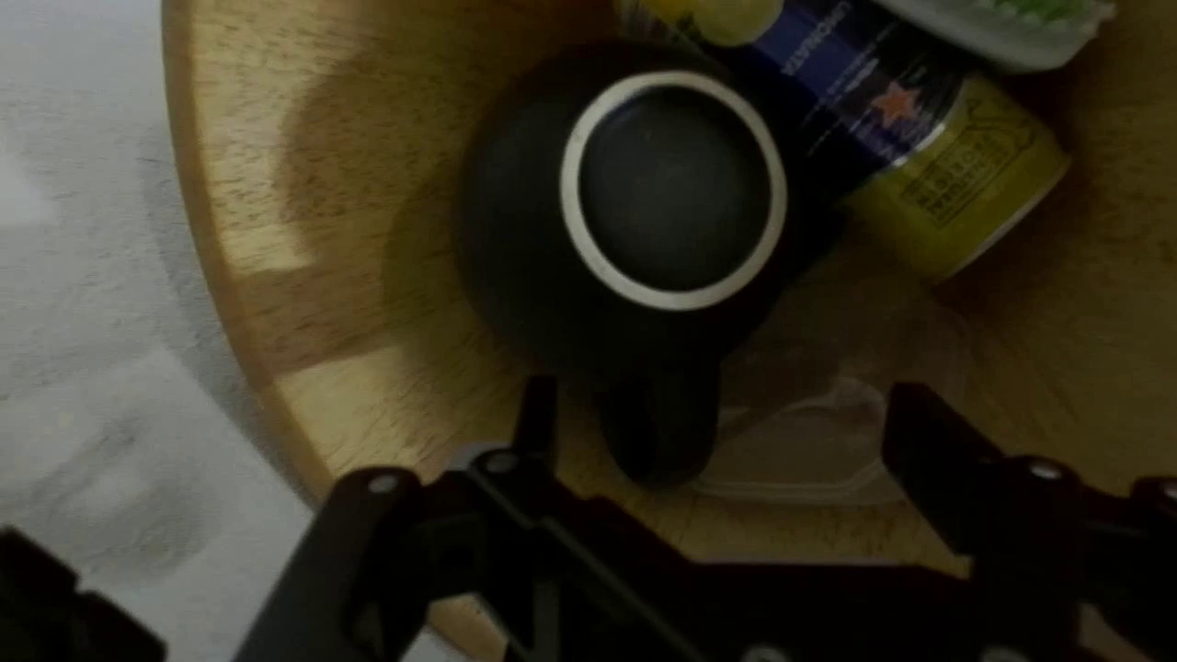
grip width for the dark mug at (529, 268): 90 millimetres
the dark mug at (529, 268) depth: 173 millimetres
